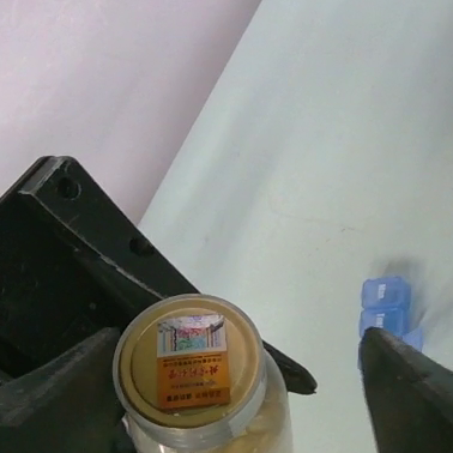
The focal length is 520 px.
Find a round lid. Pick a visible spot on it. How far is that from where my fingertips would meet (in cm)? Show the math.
Where the fingertips would meet: at (242, 339), depth ~ 14.9 cm
Round lid: at (188, 362), depth ~ 13.2 cm
Ahead = object depth - fingertip depth = 13.2 - 14.9 = -1.7 cm
Right of the fingertips ~ -1.4 cm
Down from the fingertips ~ 0.4 cm
Distance = sqrt(ahead**2 + right**2 + down**2) = sqrt((-1.7)**2 + (-1.4)**2 + 0.4**2) = 2.2 cm
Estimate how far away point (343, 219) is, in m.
0.552
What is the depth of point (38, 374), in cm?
10.6
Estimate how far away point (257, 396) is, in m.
0.132
